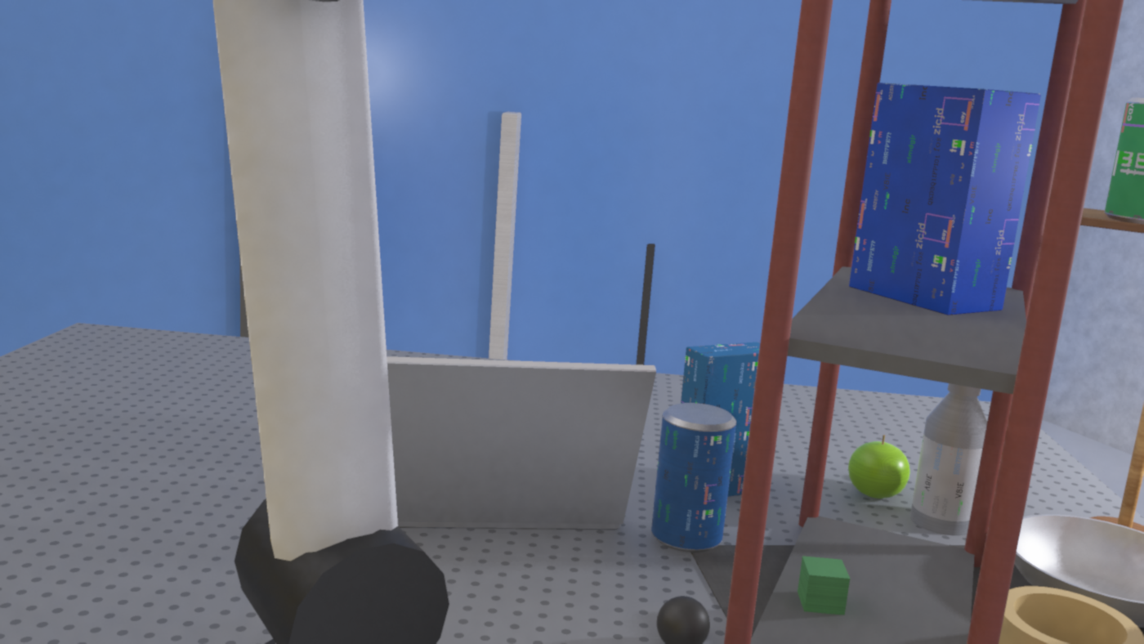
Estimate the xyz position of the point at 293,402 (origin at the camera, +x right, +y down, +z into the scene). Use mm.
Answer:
(-151, 44, 547)

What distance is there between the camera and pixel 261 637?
73.0 cm

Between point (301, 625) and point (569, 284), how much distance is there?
2.665 metres

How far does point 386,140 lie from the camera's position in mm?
2831

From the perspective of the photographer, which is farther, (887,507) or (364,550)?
(887,507)

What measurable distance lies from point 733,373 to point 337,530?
0.524m

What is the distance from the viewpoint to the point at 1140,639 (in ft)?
2.356

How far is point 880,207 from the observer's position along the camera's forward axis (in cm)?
78.4

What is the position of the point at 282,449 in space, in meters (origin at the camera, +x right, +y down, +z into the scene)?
(-0.161, 0.070, 0.558)

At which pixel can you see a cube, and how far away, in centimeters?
(823, 585), 78.8 centimeters

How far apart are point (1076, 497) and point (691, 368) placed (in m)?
0.470

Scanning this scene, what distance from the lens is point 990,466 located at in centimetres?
89.5

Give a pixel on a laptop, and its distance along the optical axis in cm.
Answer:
(515,442), 86.2 cm

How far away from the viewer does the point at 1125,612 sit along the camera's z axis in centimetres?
79.0

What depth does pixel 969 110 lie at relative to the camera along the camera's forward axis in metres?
0.710

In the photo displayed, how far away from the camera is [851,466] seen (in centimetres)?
106.0

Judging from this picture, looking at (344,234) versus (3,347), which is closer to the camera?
(344,234)

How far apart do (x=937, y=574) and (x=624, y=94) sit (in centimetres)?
243.2

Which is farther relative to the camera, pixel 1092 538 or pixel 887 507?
pixel 887 507
